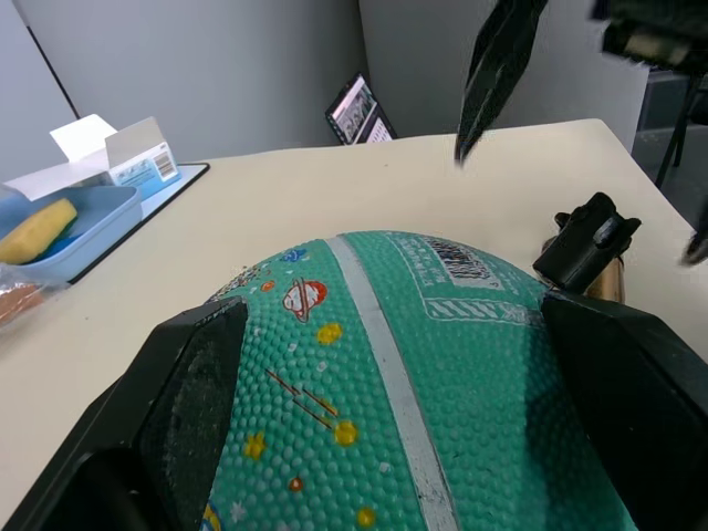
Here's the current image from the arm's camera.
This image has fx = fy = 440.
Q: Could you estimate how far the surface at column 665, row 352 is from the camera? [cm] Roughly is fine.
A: That's 7 cm.
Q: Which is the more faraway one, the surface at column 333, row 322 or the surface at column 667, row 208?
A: The surface at column 667, row 208 is deeper.
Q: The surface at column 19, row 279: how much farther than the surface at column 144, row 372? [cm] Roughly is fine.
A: The surface at column 19, row 279 sits 37 cm further back.
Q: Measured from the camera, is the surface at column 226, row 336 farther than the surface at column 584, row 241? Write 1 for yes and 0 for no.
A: 0
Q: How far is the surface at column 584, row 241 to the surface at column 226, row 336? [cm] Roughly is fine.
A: Close to 11 cm.
